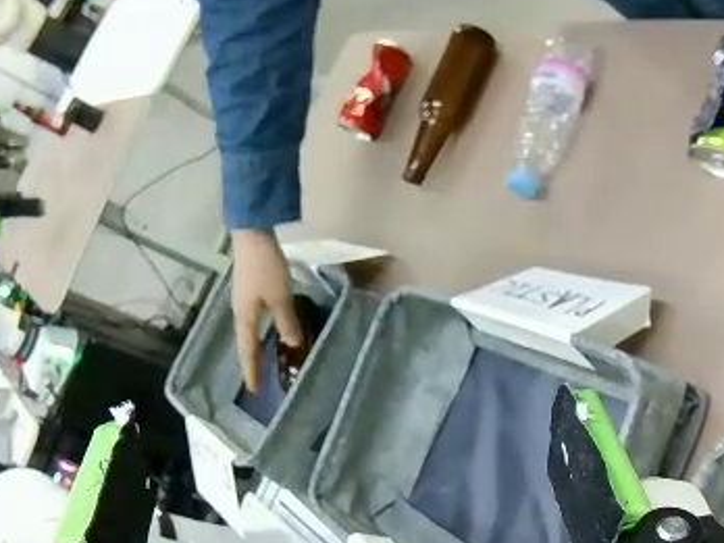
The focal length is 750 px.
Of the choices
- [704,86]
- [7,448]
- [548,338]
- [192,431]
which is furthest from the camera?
[7,448]

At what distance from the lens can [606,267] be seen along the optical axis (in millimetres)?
632

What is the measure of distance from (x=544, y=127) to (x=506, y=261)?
14.1cm

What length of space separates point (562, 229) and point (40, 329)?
5.104 feet

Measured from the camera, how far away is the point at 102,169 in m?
1.848

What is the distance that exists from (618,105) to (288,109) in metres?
0.320

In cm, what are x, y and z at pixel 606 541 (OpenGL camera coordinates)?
(3.9, -4.3, -11.1)

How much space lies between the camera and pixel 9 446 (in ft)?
5.909

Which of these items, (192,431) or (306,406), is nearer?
(306,406)

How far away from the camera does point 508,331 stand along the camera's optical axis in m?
0.579

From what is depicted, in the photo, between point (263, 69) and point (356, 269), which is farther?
point (356, 269)

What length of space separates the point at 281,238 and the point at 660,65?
1.901ft

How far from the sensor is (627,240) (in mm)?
623

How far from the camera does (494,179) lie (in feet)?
2.557

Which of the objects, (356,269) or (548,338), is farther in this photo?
(356,269)

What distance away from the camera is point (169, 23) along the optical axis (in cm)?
188.8

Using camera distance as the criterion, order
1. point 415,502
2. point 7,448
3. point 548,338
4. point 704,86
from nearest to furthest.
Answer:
point 548,338 → point 704,86 → point 415,502 → point 7,448

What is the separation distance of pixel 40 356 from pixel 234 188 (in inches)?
52.37

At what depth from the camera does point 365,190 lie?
3.127 feet

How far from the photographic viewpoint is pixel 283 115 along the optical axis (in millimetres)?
728

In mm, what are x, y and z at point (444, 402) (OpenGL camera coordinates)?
(77, -121, -696)

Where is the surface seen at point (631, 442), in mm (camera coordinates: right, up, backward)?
(170, -107, -451)

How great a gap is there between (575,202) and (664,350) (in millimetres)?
182
